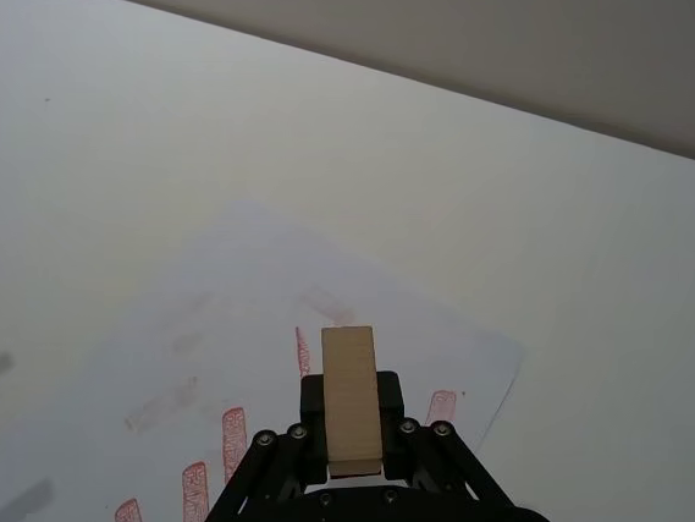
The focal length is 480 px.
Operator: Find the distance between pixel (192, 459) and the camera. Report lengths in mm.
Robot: 241 millimeters
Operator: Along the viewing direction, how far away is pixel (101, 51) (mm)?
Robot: 419 millimeters
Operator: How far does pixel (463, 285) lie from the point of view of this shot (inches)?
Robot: 10.9 inches
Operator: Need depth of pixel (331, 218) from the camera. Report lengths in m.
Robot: 0.309 meters
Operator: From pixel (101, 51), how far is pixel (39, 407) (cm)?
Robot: 31.4 centimeters
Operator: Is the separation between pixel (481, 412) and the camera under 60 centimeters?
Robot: Yes
